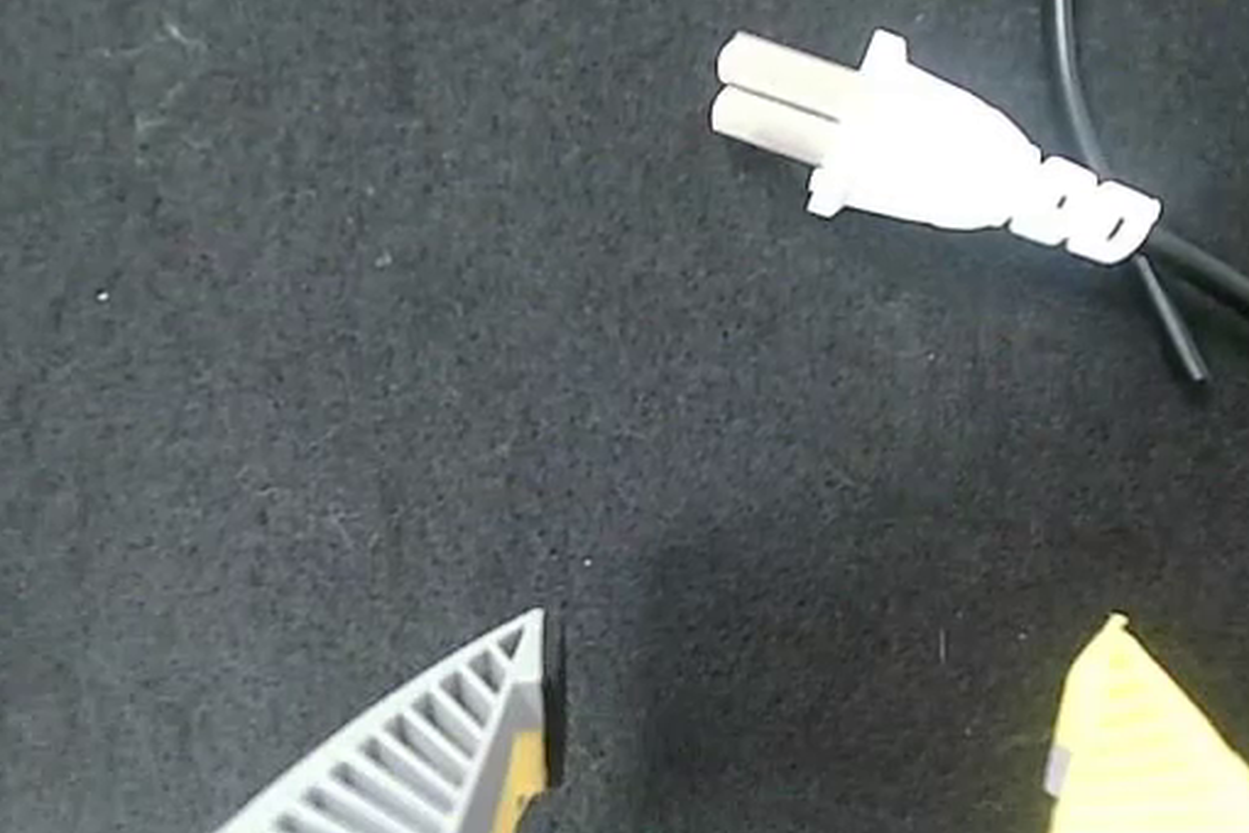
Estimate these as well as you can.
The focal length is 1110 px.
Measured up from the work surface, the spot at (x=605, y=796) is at 0 millimeters.
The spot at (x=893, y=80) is 20 millimeters above the work surface.
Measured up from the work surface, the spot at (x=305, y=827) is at 54 millimeters.
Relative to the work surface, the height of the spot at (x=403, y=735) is 40 millimeters.
